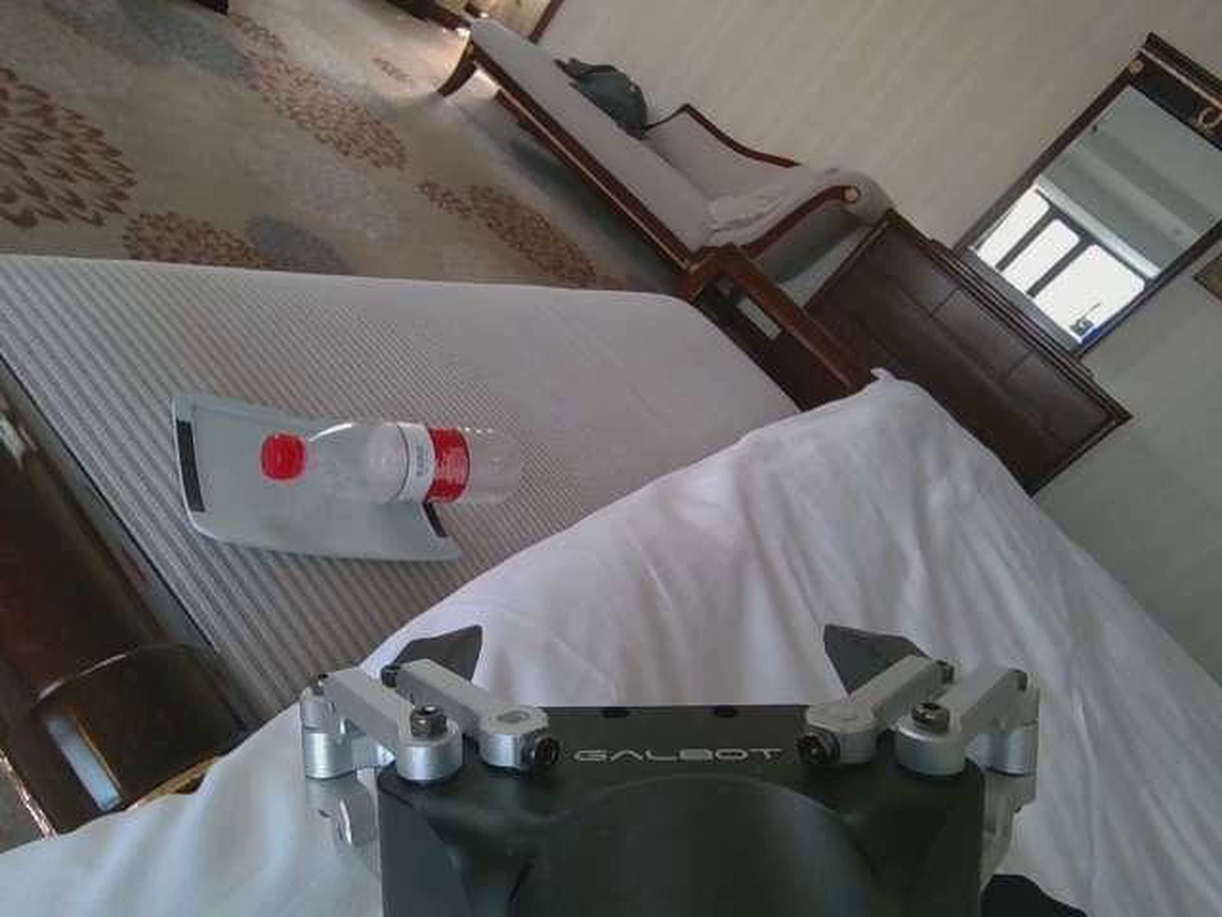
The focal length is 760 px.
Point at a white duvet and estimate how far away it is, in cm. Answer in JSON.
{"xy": [860, 514], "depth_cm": 75.1}
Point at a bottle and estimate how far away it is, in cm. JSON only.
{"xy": [375, 463], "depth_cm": 55.2}
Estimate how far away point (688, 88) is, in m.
3.62
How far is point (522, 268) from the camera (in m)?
2.48
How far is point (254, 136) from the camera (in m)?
1.98
